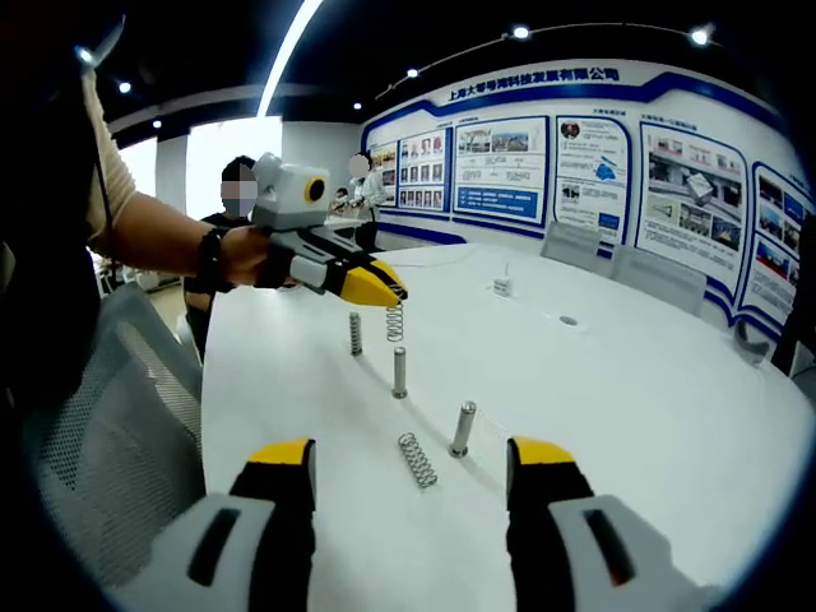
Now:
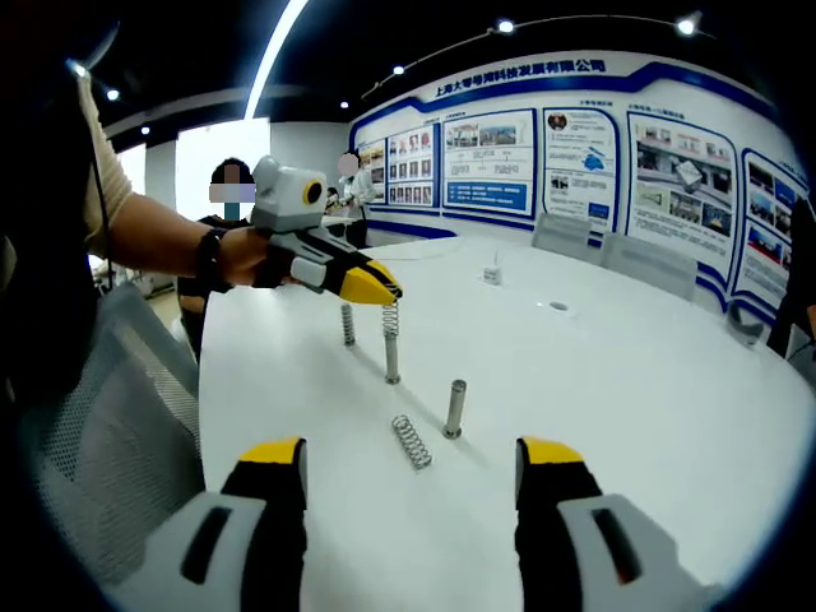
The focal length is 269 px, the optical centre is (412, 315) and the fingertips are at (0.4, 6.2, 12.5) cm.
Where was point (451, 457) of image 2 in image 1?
[457, 476]
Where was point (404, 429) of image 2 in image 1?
[410, 446]
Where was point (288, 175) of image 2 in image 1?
[289, 172]
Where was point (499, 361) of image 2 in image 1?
[507, 377]
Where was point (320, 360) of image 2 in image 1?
[325, 368]
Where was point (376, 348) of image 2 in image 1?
[384, 361]
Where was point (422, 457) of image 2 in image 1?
[428, 476]
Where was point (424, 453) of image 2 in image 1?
[430, 472]
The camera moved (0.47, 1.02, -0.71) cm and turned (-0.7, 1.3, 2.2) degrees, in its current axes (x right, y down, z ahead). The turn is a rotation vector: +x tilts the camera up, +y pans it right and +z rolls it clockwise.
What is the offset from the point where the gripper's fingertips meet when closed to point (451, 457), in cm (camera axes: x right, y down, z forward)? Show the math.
Match in image 1: (457, 476)
Lens distortion: too large to triangulate
Depth by eye ≈ 19.6 cm
Right of the camera ≈ 3.2 cm
Down from the camera ≈ 11.5 cm
From the fingertips = (right, down, depth) - fingertips = (3.2, 11.5, 19.6) - (0.4, 6.2, 12.5) = (2.8, 5.3, 7.1) cm
Between the fingers? no
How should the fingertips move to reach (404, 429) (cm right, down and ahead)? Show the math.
Match in image 1: (410, 446)
Lens distortion: too large to triangulate
Depth by eye ≈ 21.7 cm
Right of the camera ≈ -0.6 cm
Down from the camera ≈ 9.8 cm
From the fingertips = (right, down, depth) - fingertips = (-0.6, 9.8, 21.7) - (0.4, 6.2, 12.5) = (-1.0, 3.6, 9.2) cm
Between the fingers? no
